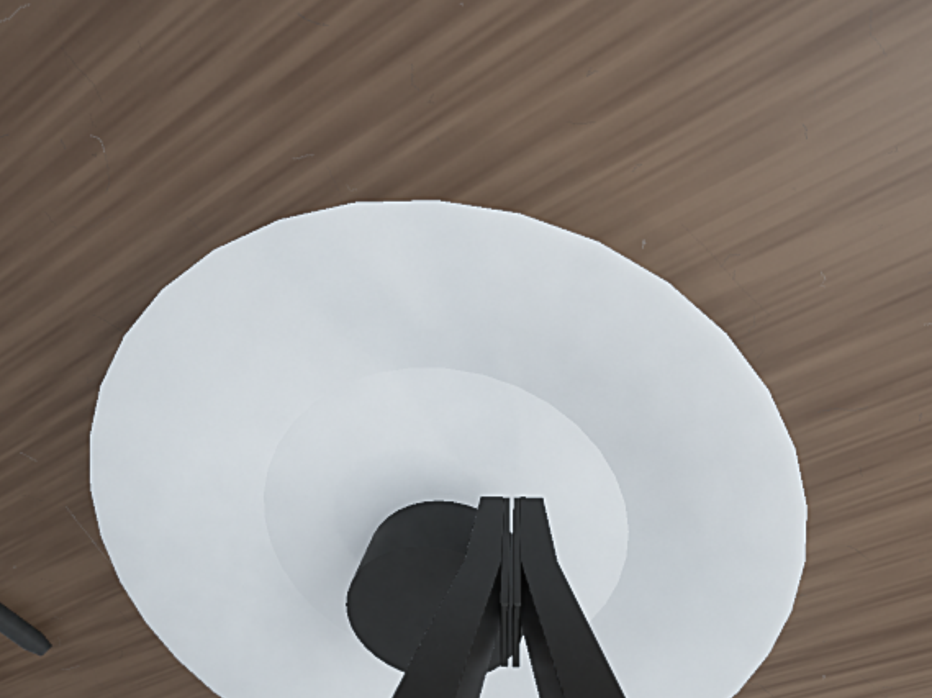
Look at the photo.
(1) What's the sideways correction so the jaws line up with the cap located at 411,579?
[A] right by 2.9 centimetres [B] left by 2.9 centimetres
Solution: [B] left by 2.9 centimetres
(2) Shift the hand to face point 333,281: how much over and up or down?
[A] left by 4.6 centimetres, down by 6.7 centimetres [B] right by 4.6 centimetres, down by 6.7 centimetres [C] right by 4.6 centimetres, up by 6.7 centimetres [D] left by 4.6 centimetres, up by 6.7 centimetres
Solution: [D] left by 4.6 centimetres, up by 6.7 centimetres
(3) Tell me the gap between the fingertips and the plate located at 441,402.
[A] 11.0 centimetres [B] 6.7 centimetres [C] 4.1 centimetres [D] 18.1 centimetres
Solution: [C] 4.1 centimetres
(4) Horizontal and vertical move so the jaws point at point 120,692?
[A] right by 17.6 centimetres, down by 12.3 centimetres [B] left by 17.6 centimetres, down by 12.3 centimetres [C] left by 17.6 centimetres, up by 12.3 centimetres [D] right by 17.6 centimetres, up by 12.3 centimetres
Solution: [B] left by 17.6 centimetres, down by 12.3 centimetres
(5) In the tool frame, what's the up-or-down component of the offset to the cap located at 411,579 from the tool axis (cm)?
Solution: down by 1.9 centimetres
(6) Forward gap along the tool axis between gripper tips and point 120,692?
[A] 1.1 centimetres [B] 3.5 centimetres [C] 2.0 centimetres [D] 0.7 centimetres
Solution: [B] 3.5 centimetres
